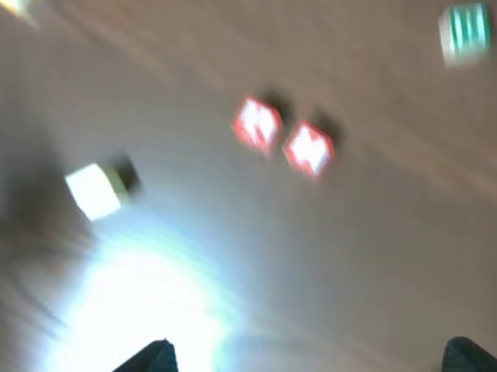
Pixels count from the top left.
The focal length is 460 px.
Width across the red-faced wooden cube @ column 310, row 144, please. 3.7 cm
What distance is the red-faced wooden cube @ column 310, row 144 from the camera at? 37.4 cm
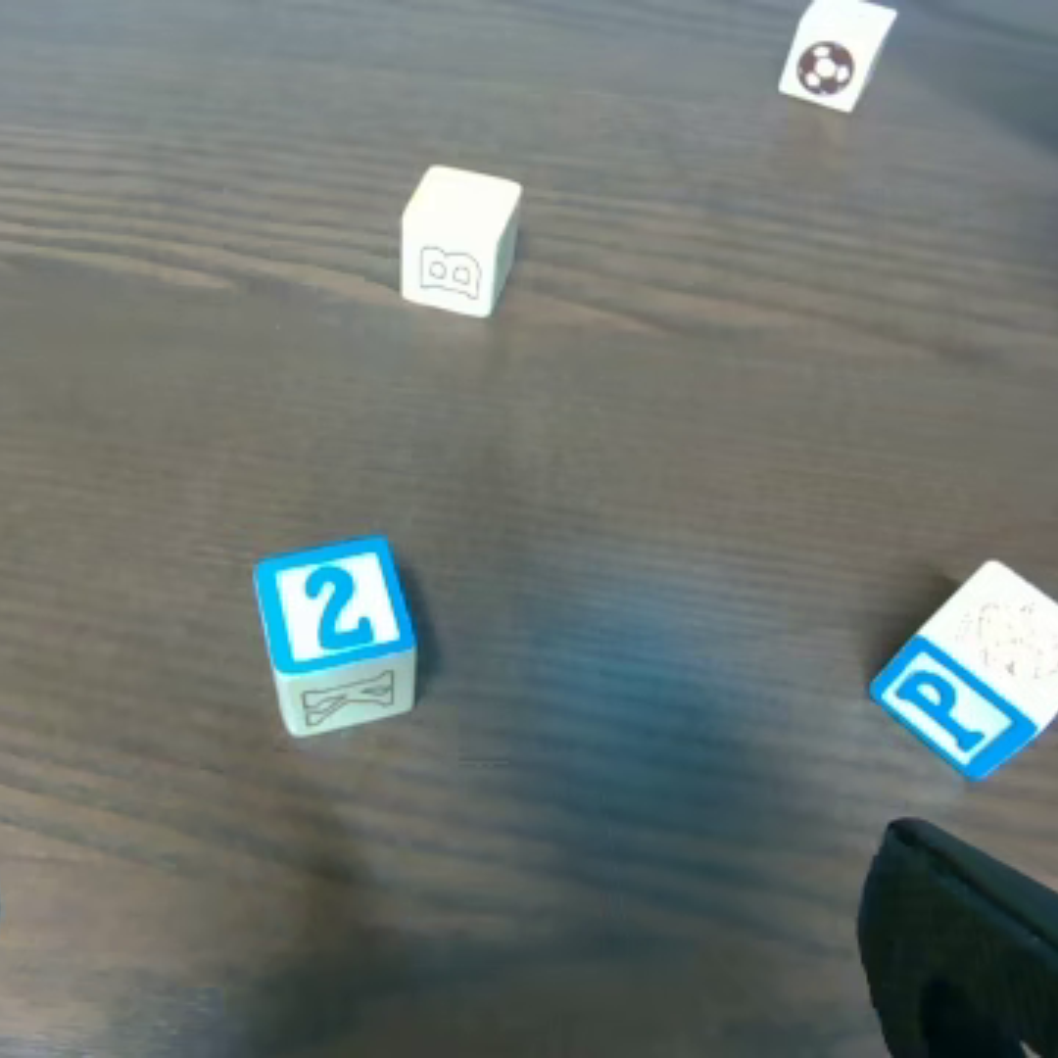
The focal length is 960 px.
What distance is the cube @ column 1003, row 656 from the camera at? 20.0 cm
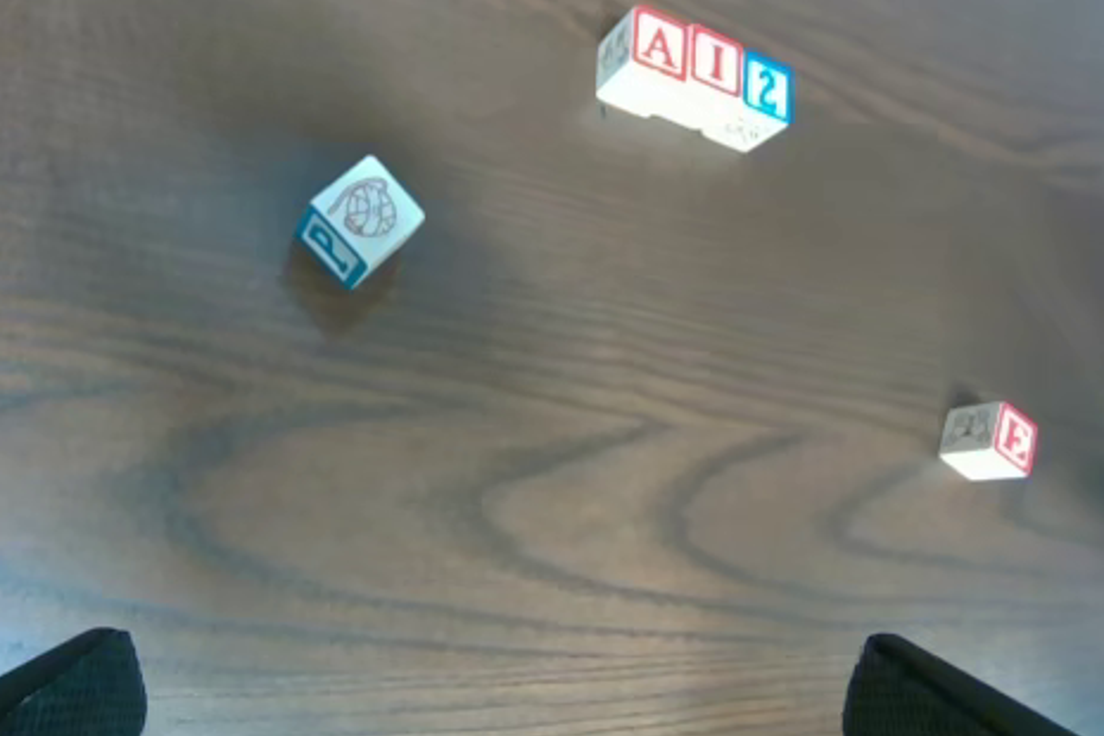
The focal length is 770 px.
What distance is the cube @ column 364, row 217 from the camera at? 26.7 cm
